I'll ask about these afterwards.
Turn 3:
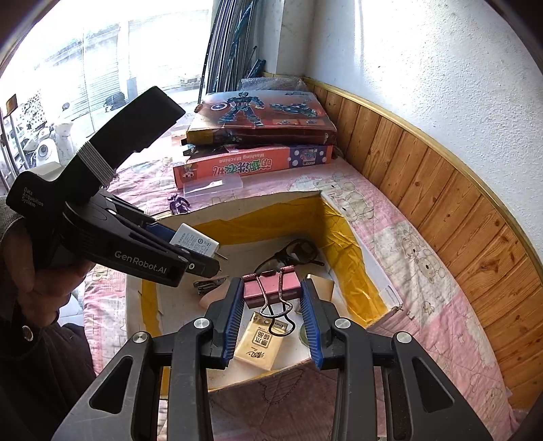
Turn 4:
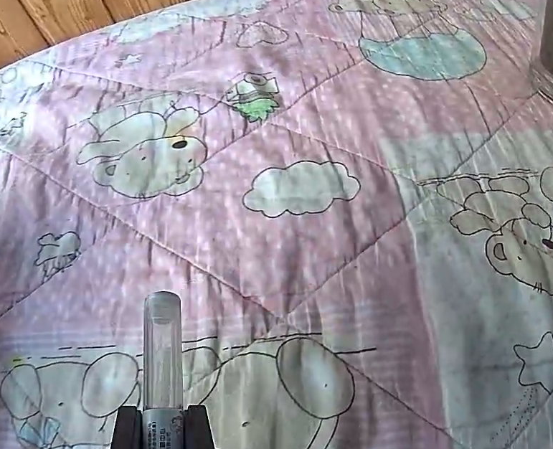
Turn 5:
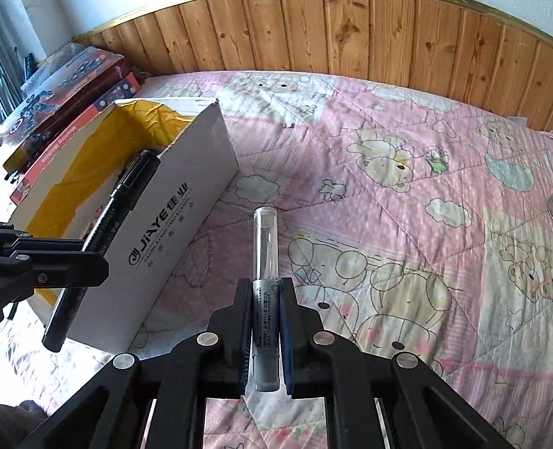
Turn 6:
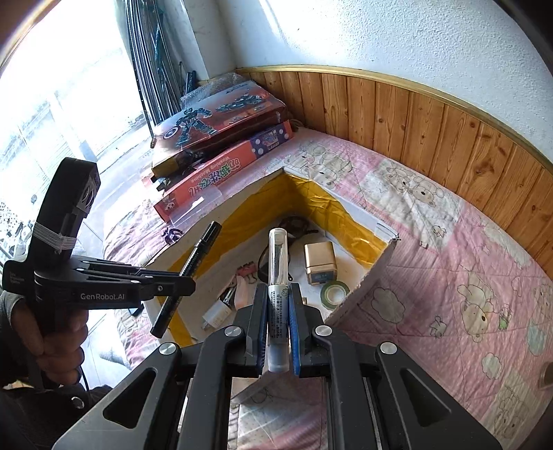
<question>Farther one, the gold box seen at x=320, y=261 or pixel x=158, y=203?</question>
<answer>pixel x=158, y=203</answer>
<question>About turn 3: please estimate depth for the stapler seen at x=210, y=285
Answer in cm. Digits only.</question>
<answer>30.8</answer>
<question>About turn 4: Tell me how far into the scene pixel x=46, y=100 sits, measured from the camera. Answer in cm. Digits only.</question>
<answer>38.0</answer>
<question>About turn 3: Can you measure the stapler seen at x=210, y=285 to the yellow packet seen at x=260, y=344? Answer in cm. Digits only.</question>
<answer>11.9</answer>
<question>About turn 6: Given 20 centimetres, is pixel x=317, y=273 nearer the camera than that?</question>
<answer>nope</answer>
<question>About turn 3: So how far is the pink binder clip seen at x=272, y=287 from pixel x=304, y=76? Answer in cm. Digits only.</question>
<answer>94.9</answer>
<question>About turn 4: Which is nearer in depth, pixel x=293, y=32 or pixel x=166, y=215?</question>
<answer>pixel x=166, y=215</answer>
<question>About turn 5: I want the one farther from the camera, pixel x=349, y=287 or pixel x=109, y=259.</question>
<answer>pixel x=349, y=287</answer>
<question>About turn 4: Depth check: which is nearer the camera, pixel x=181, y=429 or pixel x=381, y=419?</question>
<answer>pixel x=181, y=429</answer>
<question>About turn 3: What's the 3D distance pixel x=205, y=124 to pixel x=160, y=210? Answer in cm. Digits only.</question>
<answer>29.3</answer>
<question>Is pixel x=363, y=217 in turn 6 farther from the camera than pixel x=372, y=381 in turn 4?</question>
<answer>yep</answer>
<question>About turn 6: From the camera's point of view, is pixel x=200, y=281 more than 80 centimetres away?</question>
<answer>nope</answer>
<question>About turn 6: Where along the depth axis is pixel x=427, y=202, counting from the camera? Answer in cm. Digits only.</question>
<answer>38.9</answer>
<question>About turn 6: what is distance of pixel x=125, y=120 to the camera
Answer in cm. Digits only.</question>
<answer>270.8</answer>
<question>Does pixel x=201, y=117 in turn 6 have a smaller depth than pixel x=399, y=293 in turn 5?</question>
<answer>nope</answer>
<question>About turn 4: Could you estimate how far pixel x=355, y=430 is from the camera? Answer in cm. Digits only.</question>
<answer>17.5</answer>
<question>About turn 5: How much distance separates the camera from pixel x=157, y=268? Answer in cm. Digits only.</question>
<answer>27.6</answer>
